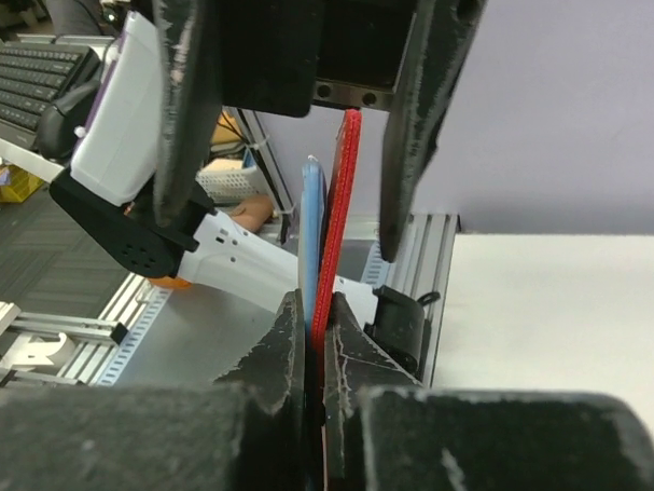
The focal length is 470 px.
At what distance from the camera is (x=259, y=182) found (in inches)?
33.58

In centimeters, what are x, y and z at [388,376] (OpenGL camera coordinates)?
(1.1, -2.3, -8.2)

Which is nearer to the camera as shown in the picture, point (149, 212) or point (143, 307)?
point (149, 212)

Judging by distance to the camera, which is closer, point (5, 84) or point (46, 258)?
point (5, 84)

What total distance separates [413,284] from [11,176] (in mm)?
3248

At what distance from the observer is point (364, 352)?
0.094 metres

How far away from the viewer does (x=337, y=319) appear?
0.378 ft

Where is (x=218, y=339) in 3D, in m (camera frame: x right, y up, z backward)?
(-0.166, -0.143, -0.707)

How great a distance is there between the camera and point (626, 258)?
24.23 inches

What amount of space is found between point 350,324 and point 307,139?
2.134ft

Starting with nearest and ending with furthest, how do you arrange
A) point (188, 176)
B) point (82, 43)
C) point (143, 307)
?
point (188, 176) → point (82, 43) → point (143, 307)

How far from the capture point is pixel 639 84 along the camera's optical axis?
0.539 meters

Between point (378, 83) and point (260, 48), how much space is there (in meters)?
0.052

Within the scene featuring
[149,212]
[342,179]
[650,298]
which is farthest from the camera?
[650,298]

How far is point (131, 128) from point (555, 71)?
19.01 inches

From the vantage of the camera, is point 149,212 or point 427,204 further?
point 427,204

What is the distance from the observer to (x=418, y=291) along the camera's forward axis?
670mm

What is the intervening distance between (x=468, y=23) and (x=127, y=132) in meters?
0.282

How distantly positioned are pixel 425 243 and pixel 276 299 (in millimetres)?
347

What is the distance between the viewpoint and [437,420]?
3.3 cm

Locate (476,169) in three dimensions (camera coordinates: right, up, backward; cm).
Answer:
(22.0, 11.1, -68.8)

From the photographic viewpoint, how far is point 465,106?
623mm

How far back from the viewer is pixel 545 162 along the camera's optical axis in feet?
2.119
